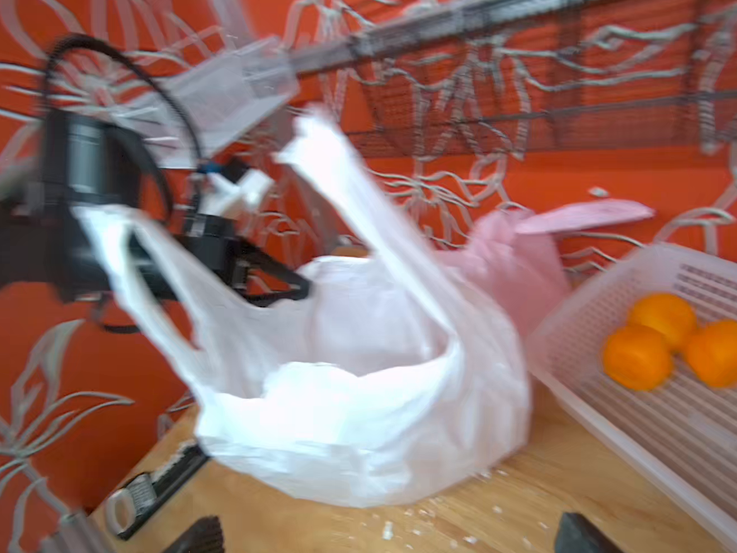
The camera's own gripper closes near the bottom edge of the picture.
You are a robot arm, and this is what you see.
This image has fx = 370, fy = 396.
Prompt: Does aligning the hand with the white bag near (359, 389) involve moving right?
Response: Nope.

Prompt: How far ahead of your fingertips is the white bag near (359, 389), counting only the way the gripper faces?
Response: 14 cm.

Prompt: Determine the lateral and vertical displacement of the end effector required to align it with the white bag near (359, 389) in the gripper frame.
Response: Left 2 cm, then down 6 cm.

